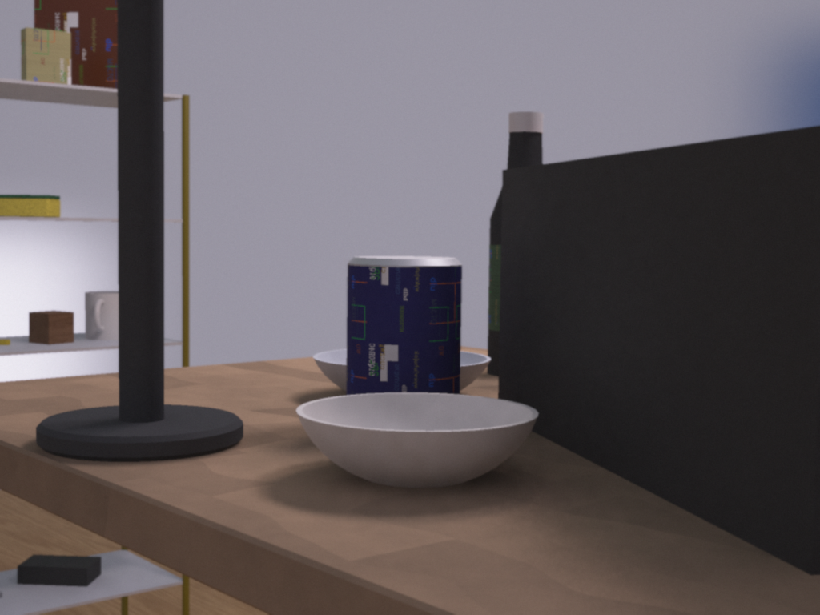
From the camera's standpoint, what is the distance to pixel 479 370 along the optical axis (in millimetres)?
842

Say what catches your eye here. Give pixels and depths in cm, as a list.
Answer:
- bowl (416,448): 53.9 cm

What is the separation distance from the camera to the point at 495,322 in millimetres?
1005

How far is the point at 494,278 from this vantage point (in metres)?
1.004

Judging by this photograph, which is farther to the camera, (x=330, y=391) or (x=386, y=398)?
(x=330, y=391)

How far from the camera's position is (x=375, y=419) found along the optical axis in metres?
0.646

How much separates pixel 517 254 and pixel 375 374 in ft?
0.428

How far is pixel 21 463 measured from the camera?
654 mm

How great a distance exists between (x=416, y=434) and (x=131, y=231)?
0.229 m

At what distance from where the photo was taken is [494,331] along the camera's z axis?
1006 millimetres

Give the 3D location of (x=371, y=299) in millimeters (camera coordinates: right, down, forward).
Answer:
(-24, -5, 711)

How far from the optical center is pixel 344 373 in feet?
2.700

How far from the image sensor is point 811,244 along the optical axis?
0.434 meters

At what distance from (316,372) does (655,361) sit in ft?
1.622

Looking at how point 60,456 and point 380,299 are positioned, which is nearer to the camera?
point 60,456

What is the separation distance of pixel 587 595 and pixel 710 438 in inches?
5.19

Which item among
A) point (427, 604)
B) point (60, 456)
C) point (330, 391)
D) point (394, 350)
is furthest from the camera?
point (330, 391)

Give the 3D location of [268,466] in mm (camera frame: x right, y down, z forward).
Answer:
(-76, 86, 617)
